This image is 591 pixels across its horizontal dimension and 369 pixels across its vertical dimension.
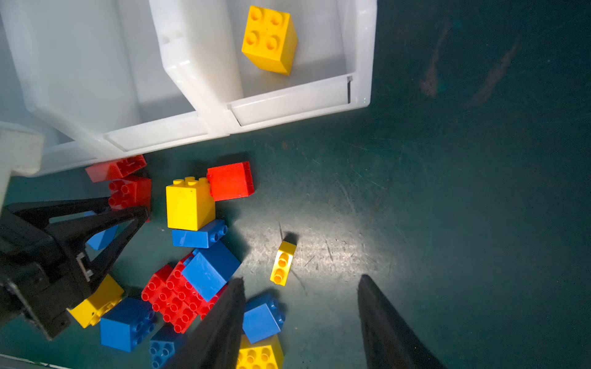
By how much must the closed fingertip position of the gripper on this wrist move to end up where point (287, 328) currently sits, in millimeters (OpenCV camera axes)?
(-8, 109, 133)

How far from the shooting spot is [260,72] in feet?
0.650

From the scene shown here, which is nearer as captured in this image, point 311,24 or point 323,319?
point 311,24

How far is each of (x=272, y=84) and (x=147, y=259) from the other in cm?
23.9

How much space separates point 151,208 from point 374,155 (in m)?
0.249

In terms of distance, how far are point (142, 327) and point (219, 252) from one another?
0.440 feet

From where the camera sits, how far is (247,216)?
0.723 feet

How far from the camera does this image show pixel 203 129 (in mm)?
179

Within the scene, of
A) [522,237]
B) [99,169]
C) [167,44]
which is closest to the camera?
[167,44]

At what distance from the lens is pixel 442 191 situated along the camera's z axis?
186 millimetres

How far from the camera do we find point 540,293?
18.2 centimetres

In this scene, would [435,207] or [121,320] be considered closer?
[435,207]

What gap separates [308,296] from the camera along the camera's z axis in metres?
0.219

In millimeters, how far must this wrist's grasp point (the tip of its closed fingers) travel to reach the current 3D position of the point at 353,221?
122

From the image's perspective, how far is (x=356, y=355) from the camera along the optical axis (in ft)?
0.713

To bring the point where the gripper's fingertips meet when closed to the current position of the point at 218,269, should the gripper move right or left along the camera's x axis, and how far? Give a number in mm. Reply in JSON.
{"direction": "left", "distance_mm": 74}

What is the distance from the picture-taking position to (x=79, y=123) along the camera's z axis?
16.9 cm

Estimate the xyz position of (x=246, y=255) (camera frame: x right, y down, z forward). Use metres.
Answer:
(-0.054, 0.084, 0.226)

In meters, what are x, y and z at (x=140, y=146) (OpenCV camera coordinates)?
(-0.145, -0.023, 0.193)

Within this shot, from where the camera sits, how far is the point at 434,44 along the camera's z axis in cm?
17.4

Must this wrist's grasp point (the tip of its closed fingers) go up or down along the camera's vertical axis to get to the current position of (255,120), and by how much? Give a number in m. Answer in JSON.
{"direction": "up", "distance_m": 0.091}

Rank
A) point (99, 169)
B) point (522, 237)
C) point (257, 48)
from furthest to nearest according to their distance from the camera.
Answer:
1. point (99, 169)
2. point (522, 237)
3. point (257, 48)

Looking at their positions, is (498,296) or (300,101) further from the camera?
(498,296)

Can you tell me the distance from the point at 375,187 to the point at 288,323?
0.546 feet

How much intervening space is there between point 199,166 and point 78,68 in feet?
0.391

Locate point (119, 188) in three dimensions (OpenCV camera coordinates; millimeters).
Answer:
(-186, 15, 219)

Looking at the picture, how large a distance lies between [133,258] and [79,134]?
0.147 metres
